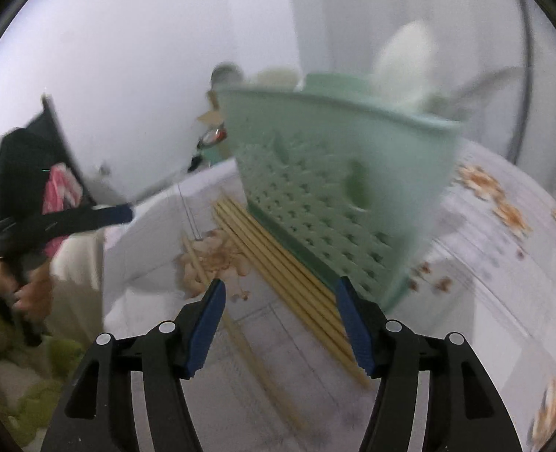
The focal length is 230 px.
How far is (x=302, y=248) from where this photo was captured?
0.171 metres

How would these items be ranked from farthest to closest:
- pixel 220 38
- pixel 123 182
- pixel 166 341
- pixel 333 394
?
pixel 123 182, pixel 220 38, pixel 333 394, pixel 166 341

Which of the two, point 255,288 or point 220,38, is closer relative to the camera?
point 255,288

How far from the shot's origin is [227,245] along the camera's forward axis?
0.720 ft

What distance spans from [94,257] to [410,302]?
370 millimetres

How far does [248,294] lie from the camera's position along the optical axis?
0.177 meters

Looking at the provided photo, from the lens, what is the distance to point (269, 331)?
0.494 ft

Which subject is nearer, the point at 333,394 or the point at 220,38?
the point at 333,394

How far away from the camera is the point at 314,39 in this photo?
0.824m

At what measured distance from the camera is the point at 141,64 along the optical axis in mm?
909

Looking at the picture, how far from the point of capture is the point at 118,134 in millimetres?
1112

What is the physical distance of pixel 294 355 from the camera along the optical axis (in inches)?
5.31

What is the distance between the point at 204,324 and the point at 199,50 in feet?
5.098

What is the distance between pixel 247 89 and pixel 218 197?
18.2cm

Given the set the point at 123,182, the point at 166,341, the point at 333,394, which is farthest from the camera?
the point at 123,182

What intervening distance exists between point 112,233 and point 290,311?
27.1cm

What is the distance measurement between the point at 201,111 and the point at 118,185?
2.627 feet

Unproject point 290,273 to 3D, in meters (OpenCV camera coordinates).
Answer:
(0.010, 0.039, 0.181)

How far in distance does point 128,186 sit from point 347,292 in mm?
1728

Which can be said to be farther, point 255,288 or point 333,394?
point 255,288

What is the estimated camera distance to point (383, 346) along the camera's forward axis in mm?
67

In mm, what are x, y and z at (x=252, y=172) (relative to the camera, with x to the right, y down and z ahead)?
(-20, -42, 176)

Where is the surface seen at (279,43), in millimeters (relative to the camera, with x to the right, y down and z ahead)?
(2, -945, 886)
